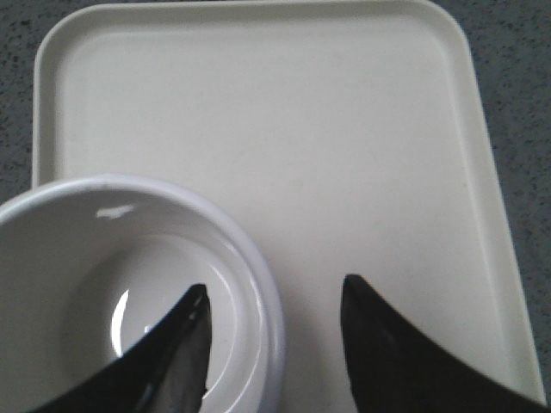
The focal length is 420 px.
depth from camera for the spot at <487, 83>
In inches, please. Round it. around 9 in
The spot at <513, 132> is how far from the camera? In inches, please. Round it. around 9 in
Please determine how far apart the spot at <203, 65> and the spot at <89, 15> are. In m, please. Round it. around 0.06 m
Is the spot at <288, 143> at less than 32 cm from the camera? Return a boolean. true
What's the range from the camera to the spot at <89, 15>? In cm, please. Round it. around 22 cm
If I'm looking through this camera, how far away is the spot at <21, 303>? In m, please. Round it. around 0.15 m
